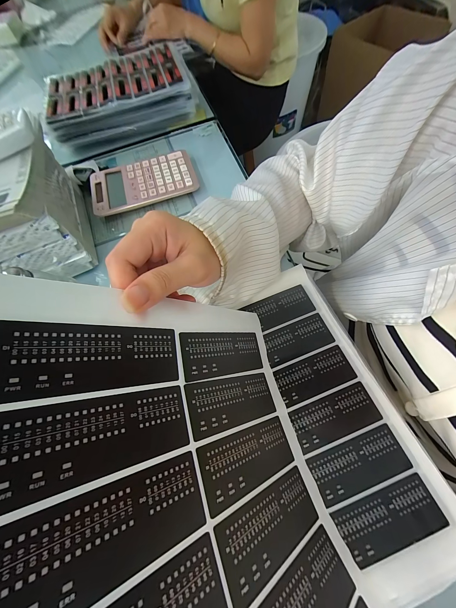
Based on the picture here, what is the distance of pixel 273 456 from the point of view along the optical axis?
0.186 metres

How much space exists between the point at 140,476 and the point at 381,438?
8.03 inches

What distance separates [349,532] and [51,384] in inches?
9.37

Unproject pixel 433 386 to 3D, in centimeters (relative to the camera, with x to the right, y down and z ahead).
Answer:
(19.3, 7.7, 22.3)

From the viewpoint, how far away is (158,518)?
0.116 metres

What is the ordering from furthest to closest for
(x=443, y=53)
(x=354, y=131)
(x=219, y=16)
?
(x=219, y=16) > (x=354, y=131) > (x=443, y=53)

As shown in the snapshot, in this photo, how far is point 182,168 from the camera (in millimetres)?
415

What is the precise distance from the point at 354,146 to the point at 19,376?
29.0cm

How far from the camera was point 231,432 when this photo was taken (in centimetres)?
17.1

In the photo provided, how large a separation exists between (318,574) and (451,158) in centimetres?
28.6

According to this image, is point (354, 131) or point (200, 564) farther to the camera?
point (354, 131)

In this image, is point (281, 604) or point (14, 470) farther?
point (281, 604)

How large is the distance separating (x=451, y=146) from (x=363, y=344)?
24.1 centimetres

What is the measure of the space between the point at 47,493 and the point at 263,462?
0.134m

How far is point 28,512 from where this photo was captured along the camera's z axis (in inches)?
3.54

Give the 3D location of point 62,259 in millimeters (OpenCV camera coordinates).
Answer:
(-228, -61, 328)

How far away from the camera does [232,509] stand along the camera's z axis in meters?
0.142

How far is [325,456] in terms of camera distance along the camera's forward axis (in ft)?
0.683

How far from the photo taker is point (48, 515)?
0.306 feet

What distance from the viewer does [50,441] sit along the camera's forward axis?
4.09 inches

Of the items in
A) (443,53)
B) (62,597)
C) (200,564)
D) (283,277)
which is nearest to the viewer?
(62,597)

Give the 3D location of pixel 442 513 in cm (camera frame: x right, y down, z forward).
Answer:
(16.6, 16.2, 18.4)

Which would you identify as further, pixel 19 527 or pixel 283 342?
pixel 283 342
